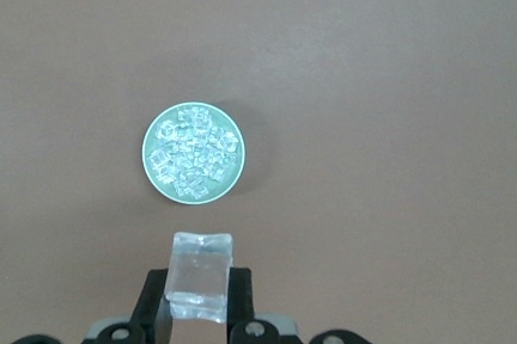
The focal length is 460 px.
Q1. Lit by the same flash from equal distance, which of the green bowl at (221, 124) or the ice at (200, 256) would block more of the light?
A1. the green bowl

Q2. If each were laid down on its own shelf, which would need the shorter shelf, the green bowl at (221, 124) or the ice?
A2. the ice

